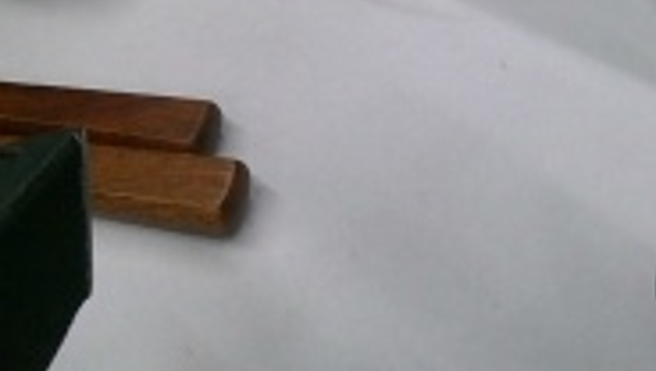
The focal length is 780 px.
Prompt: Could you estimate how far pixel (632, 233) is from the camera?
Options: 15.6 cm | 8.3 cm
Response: 15.6 cm

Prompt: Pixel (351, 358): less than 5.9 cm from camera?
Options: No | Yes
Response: No

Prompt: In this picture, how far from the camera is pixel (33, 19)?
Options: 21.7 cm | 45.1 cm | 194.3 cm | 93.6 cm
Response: 21.7 cm

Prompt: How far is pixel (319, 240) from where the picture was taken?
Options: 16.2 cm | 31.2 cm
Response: 16.2 cm

